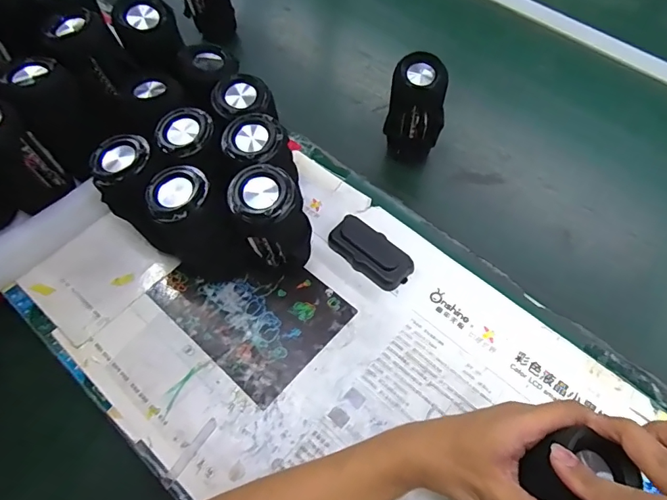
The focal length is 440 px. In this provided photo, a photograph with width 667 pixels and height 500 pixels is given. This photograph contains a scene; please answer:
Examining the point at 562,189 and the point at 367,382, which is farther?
the point at 562,189

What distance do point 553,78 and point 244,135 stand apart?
55.9cm

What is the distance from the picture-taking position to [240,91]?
1.599 feet

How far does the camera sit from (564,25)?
0.756m

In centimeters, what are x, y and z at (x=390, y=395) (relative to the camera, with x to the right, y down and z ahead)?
(6.1, 15.2, 45.9)

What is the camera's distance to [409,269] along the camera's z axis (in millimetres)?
518

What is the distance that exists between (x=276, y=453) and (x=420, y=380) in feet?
0.532

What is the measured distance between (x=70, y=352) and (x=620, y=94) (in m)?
0.855

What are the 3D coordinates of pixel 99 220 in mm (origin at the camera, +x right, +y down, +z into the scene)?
(-293, -37, 585)

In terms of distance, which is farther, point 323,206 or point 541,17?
point 541,17

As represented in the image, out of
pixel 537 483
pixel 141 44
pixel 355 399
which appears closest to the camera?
pixel 537 483

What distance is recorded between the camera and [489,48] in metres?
0.784

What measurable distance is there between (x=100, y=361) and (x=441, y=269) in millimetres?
397

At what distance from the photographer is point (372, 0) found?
3.073 feet

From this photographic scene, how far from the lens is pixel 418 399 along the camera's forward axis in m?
0.456

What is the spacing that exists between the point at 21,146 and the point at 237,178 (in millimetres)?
249

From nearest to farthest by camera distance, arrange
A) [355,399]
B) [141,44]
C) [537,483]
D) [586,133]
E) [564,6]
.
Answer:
1. [537,483]
2. [355,399]
3. [141,44]
4. [586,133]
5. [564,6]

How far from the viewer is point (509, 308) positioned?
19.62 inches

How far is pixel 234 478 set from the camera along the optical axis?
43.1cm

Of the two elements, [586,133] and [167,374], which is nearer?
[167,374]

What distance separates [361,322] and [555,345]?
21.8cm

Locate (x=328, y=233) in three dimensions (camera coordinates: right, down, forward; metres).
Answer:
(-0.004, -0.020, 0.549)

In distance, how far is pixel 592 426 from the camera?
0.955 feet
